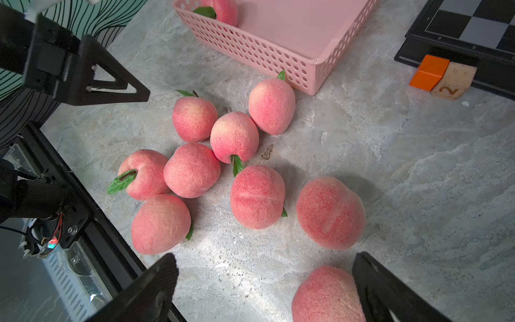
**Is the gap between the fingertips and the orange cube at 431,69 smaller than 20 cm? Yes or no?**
no

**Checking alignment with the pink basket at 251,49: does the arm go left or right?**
left

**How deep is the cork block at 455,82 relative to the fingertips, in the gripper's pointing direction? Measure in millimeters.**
191 mm

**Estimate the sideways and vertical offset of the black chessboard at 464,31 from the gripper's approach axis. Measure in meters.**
right by 0.269 m; up by 0.123 m

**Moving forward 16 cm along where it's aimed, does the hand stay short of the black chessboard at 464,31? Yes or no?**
yes

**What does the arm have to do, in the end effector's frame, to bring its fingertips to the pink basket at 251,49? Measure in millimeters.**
left by 20 mm; up by 107 mm; forward by 293 mm

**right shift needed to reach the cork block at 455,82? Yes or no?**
yes

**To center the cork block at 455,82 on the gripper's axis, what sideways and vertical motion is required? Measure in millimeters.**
right by 251 mm; up by 67 mm

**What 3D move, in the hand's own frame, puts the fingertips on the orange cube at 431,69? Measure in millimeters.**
right by 232 mm; up by 80 mm; forward by 211 mm

